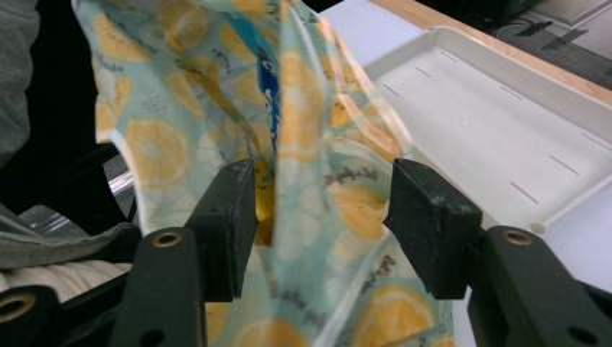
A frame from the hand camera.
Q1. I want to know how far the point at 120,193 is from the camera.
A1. roughly 138.7 centimeters

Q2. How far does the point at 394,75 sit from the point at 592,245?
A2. roughly 33.1 centimeters

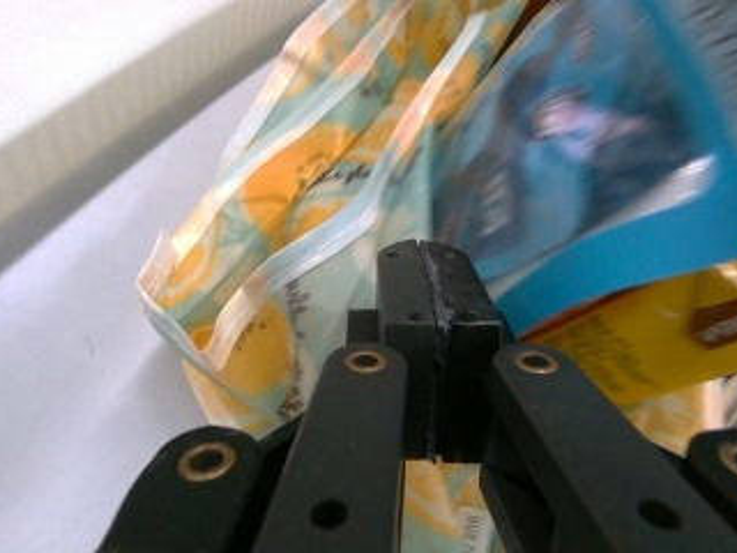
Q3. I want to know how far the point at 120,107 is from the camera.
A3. roughly 17.7 centimeters

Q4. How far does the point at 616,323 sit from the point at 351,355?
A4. roughly 10.8 centimeters

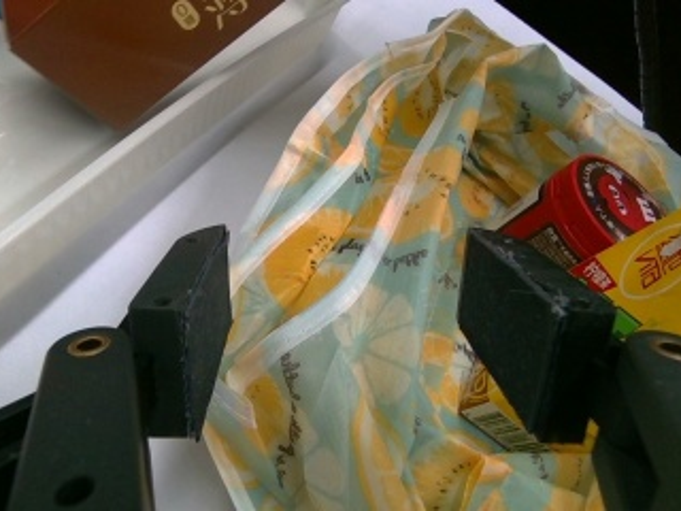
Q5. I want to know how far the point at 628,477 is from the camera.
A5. roughly 6.8 centimeters

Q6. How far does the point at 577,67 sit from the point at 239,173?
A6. roughly 40.2 centimeters

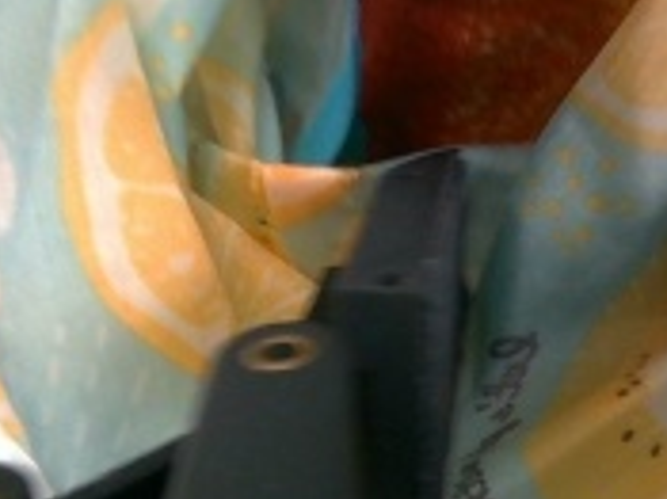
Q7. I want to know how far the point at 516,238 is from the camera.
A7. roughly 9.4 centimeters

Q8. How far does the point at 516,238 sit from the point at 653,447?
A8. roughly 2.9 centimeters

